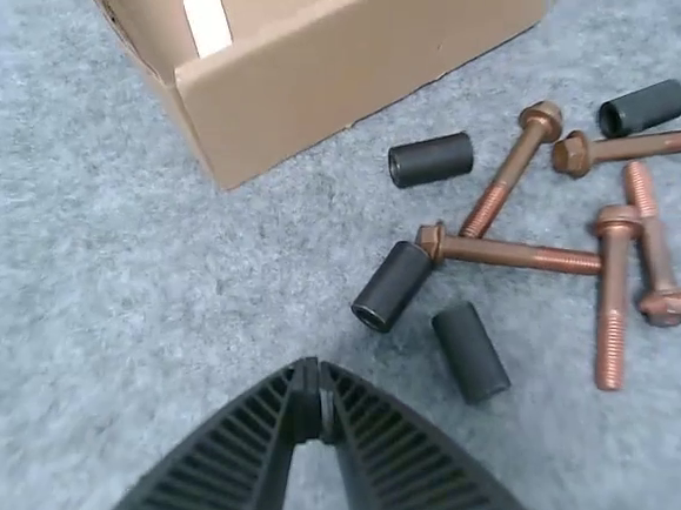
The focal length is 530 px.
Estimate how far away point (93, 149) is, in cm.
25.0
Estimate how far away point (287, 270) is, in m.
0.225
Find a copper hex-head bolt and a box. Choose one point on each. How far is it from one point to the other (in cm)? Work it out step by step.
Copper hex-head bolt: pixel (618, 223), depth ≈ 21.5 cm
Box: pixel (307, 67), depth ≈ 19.8 cm
Gap in the image plane ≈ 13.6 cm
Depth gap = 21.5 − 19.8 = 1.7 cm
Total distance = √(gap in the image plane² + depth gap²) = √(13.6² + 1.7²) = 13.7 cm
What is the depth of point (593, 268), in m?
0.216
